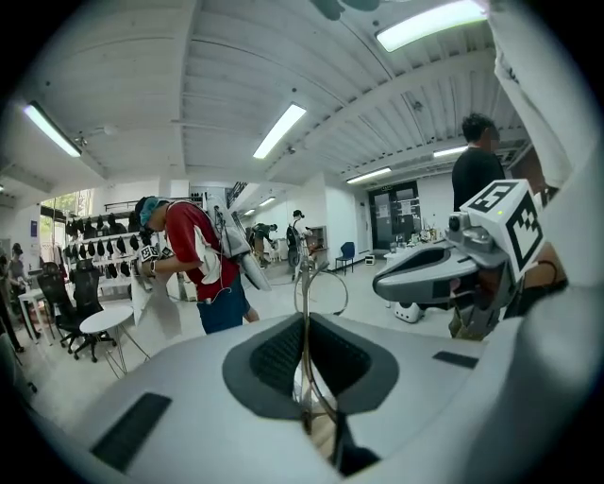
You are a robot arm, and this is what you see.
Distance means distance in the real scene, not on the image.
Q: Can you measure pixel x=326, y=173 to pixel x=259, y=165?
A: 1.77 meters
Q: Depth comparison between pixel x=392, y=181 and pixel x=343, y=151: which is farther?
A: Pixel x=392, y=181
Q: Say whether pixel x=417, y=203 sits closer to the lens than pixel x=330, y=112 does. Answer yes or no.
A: No
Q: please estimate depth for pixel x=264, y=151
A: 1.90 meters
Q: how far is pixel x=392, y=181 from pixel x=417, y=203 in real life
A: 1.10 meters
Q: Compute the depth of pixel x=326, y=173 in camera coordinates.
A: 3.61 meters
